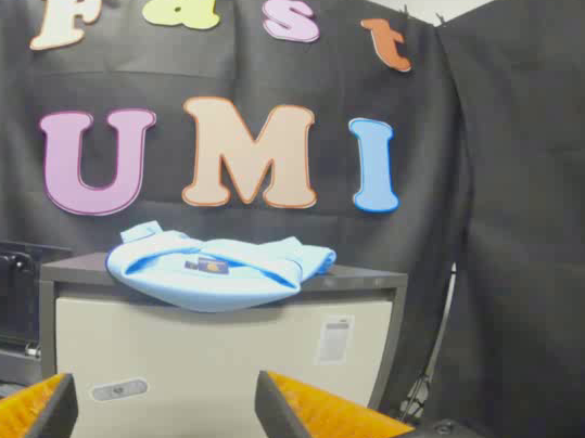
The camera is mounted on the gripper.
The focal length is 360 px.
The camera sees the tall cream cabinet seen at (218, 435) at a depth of 30.0cm.
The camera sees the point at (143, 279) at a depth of 26.1cm.
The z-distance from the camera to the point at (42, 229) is 73.2cm.
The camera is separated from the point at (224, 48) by 86.8cm.
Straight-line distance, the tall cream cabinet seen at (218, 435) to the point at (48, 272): 25.7cm.
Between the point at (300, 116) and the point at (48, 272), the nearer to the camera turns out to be the point at (48, 272).
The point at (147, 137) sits 78.6cm from the camera.
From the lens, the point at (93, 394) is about 25.3cm away.
